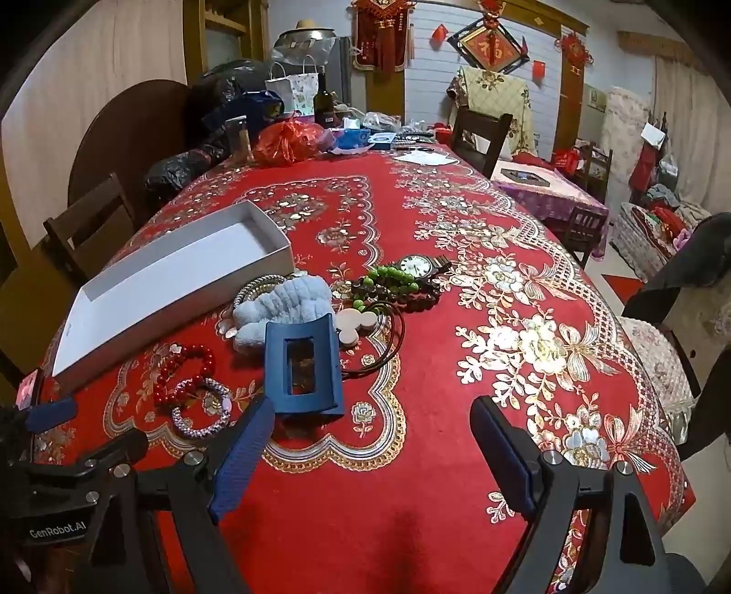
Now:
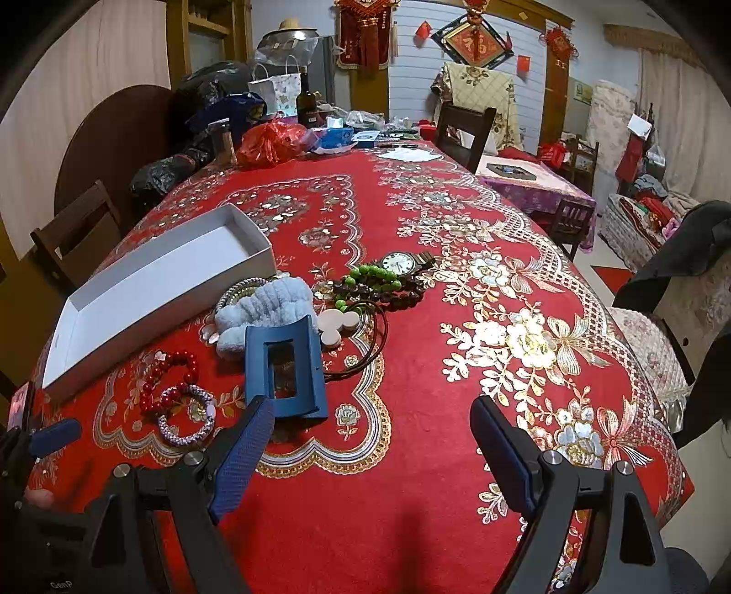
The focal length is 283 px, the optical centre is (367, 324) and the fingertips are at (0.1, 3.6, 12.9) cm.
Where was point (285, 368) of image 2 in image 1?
[302, 365]
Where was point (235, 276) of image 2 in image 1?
[254, 272]
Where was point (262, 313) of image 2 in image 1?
[281, 310]
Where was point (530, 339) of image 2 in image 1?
[542, 345]
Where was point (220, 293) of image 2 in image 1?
[238, 289]
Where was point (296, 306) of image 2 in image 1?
[316, 304]
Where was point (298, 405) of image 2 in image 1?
[315, 401]
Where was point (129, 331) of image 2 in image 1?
[143, 324]
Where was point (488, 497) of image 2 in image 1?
[497, 497]
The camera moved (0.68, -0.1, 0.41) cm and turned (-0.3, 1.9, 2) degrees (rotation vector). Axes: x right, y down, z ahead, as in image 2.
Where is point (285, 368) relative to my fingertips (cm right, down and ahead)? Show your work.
Same point in image 1: (302, 365)
Lens distortion: too large to triangulate
Depth: about 20.5 cm
Right of the camera: about -6.2 cm
Down from the camera: about 3.3 cm
Offset = (right, down, depth) - fingertips = (-6.2, 3.3, 20.5) - (0.1, 3.6, 12.9) = (-6.3, -0.3, 7.6) cm
If I closed now, would that point be between the fingertips? no
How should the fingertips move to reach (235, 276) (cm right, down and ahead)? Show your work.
Same point in image 1: (254, 272)
Lens distortion: small
Corrected for the turn = (254, 272) rotated by (0.3, -1.9, -2) degrees = (241, 274)
Shift in x = 241 - 235 = 6 px, too small to triangulate
Depth: about 26.3 cm
Right of the camera: about -13.4 cm
Down from the camera: about -5.0 cm
Offset = (right, down, depth) - fingertips = (-13.4, -5.0, 26.3) - (0.1, 3.6, 12.9) = (-13.5, -8.6, 13.4) cm
If I closed now, would that point be between the fingertips? no
